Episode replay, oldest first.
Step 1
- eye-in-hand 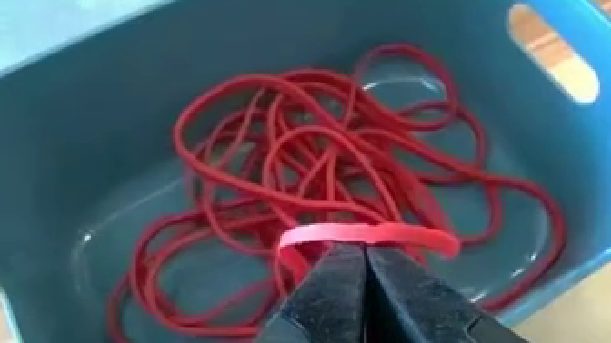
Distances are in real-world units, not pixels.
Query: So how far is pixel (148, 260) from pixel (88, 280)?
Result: About 0.7 in.
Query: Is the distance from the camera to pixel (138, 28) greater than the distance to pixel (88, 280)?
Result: No.
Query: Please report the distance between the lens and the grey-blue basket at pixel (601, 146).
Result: About 5.8 in.
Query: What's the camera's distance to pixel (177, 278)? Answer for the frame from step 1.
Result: About 6.5 in.
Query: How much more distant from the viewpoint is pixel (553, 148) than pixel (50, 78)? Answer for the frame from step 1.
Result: About 1.0 in.
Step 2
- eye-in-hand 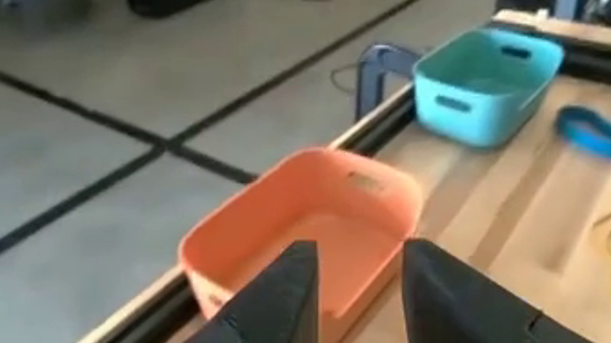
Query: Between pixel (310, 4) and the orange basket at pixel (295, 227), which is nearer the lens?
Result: The orange basket at pixel (295, 227).
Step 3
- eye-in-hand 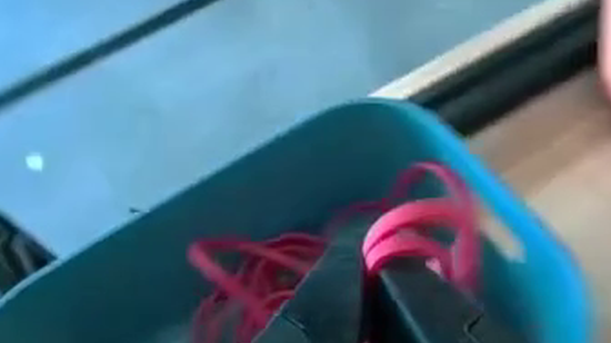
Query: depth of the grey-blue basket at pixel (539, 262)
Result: About 6.1 in.
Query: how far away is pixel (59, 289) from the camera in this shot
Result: About 6.9 in.
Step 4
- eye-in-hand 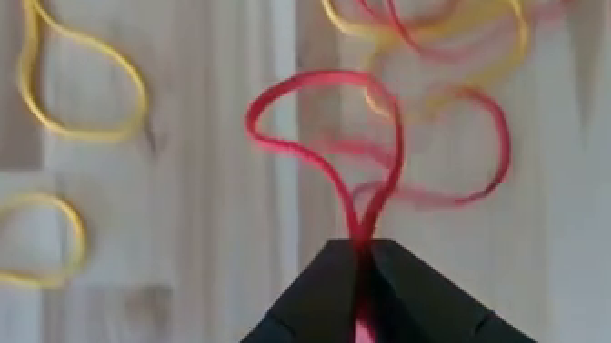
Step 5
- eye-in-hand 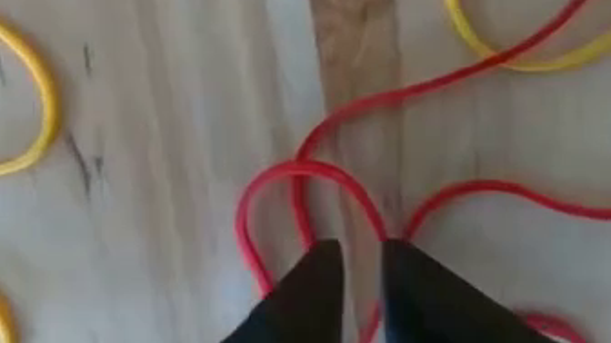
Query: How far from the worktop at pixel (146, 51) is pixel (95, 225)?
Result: About 1.5 in.
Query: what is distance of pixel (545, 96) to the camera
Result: About 4.3 in.
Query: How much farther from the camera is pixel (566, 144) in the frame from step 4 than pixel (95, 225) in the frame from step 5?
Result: 3.6 in.
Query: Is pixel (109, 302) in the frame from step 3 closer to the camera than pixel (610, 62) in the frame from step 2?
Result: Yes.
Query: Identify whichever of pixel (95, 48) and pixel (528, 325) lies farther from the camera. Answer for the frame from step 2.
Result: Pixel (95, 48).
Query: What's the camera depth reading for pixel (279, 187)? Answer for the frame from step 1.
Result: About 6.4 in.
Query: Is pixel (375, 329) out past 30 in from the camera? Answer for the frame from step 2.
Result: No.
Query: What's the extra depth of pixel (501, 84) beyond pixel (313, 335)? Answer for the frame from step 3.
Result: About 6.4 in.
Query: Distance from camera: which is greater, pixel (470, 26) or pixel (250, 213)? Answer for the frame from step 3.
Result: Pixel (470, 26).
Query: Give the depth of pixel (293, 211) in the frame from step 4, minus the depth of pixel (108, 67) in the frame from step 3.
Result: -56.0 in.
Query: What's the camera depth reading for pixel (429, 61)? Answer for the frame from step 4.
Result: About 8.3 in.
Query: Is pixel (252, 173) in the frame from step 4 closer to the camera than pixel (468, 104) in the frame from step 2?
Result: Yes.
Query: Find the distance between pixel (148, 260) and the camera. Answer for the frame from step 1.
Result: About 6.5 in.
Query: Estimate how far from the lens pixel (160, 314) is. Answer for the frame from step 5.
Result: About 4.8 in.
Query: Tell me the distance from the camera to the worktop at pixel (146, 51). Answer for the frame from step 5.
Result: About 4.5 in.
